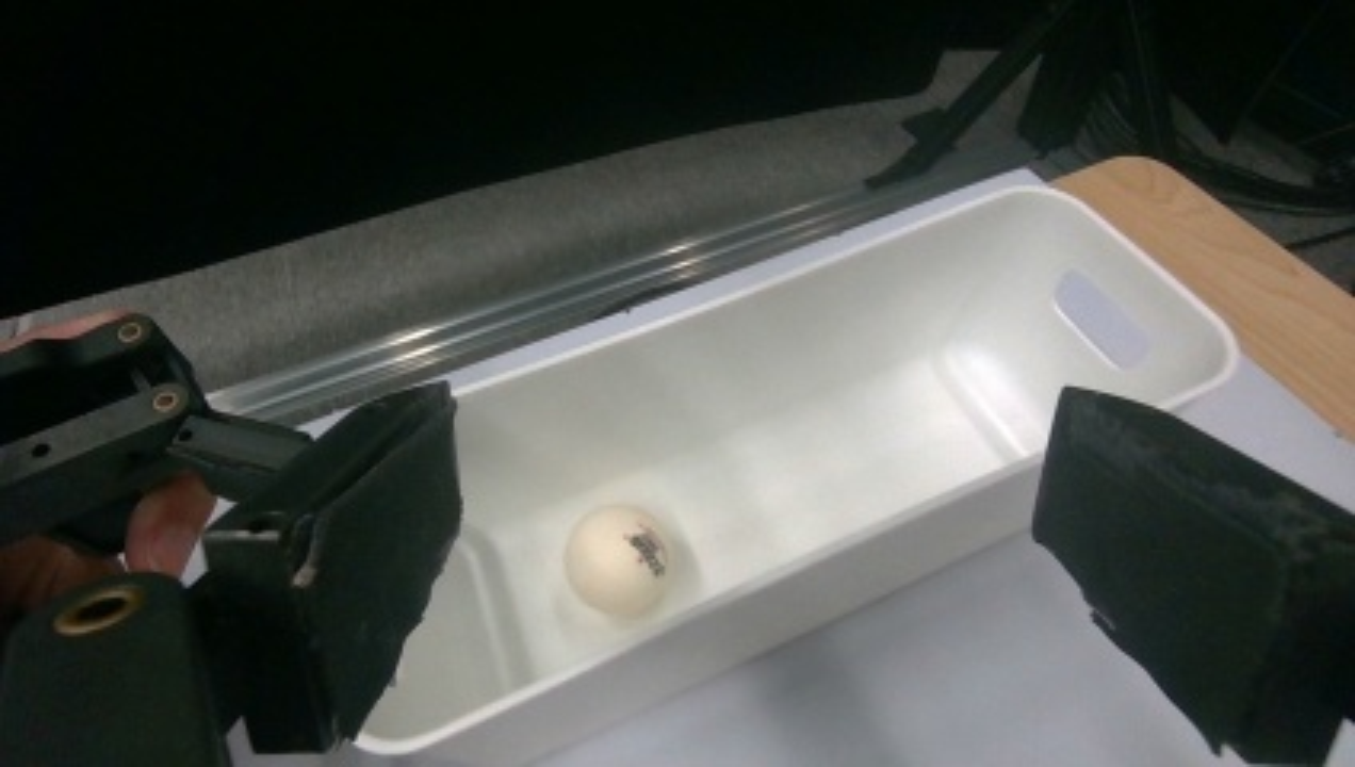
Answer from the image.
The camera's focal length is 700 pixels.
> width of the cream-white ball seen at (x=618, y=564) in millimeters? A rough figure will do.
About 39mm.
> I'm trying to tell which is farther from the camera, the long white bin seen at (x=806, y=407) or the cream-white ball seen at (x=618, y=564).
The long white bin is the farther one.
> Next, the distance between the cream-white ball seen at (x=618, y=564) and the long white bin seen at (x=806, y=407). I need it in millimeters. A rough figure will do.
~110mm
